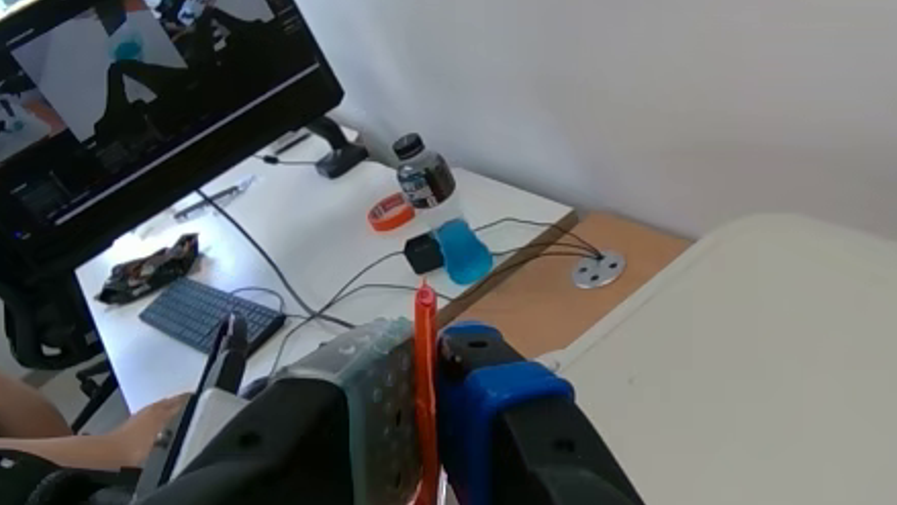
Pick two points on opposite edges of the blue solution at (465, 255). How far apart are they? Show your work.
True size ≈ 9.4 cm
Edges: (448, 221), (477, 280)
Size in pixels = √((477 - 448)² + (280 - 221)²) = 66 px
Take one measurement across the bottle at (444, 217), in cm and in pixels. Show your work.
True size ≈ 23.2 cm
Edges: (404, 136), (476, 280)
Size in pixels = √((476 - 404)² + (280 - 136)²) = 161 px
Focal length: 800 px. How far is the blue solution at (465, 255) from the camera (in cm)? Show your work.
Distance = focal length · true size / size in pixels = 800 · 9.4 / 66 = 113.9 cm
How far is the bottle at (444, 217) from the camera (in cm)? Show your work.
Distance = focal length · true size / size in pixels = 800 · 23.2 / 161 = 115.3 cm
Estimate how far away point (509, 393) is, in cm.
10.3
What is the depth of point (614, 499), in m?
0.08
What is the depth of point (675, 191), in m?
1.01
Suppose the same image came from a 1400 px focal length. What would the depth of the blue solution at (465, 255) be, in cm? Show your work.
Distance = focal length · true size / size in pixels = 1400 · 9.4 / 66 = 199.4 cm
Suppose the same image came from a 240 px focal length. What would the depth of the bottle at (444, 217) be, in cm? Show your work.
Distance = focal length · true size / size in pixels = 240 · 23.2 / 161 = 34.6 cm
